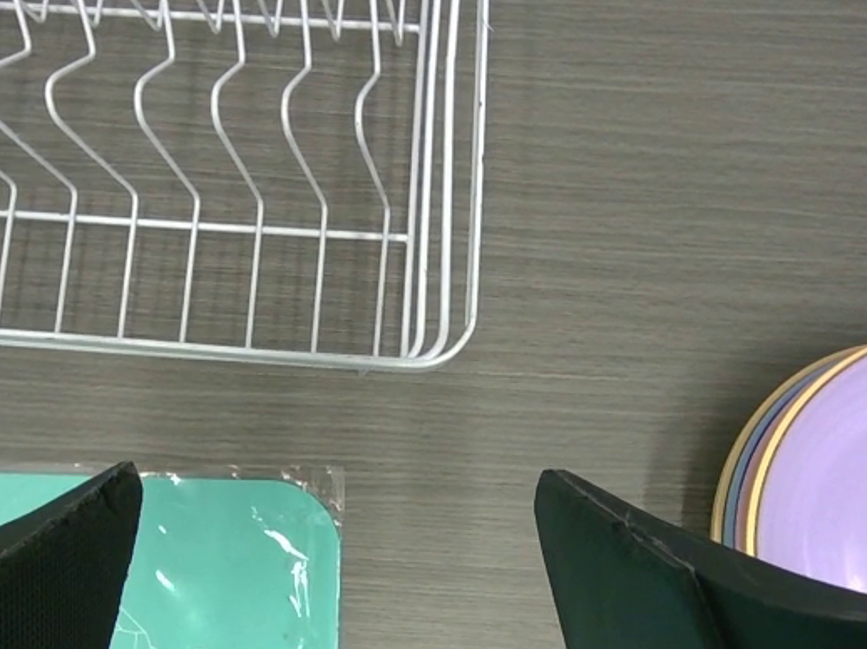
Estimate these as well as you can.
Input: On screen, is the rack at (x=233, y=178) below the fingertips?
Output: No
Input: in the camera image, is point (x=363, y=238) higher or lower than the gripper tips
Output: Higher
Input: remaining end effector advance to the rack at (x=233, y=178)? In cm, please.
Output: Roughly 22.2 cm
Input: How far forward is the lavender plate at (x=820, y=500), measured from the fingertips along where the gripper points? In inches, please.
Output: Roughly 2.7 in
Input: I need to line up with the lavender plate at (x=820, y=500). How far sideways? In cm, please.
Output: Right by 21.1 cm
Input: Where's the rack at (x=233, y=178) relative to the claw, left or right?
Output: Left
